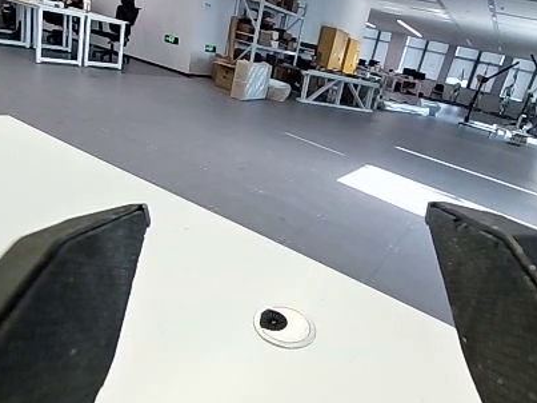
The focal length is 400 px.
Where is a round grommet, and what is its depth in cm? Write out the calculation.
Position in the image: (280, 324)
Opposite edges: (255, 327), (313, 327)
Size in the image = 313 - 255 = 58 px
Physical size ≈ 5.5 cm
Distance = focal length × physical size / size in the image = 400 × 5.5 / 58 = 37.9 cm
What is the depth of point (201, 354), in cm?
31.9
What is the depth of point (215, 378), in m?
0.299
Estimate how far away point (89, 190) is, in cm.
53.6
